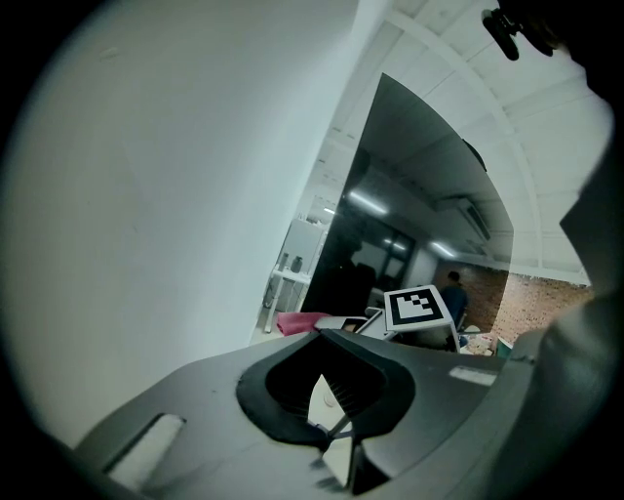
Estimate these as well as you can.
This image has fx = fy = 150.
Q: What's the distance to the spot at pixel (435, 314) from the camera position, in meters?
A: Its depth is about 0.118m.
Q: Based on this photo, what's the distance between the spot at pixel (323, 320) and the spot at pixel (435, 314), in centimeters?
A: 15.4cm
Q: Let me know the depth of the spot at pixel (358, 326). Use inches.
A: It's about 6.9in away.
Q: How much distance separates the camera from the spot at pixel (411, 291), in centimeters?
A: That's 15.9cm.
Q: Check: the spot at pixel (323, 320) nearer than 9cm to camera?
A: No
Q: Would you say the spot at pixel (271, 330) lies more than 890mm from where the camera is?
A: Yes
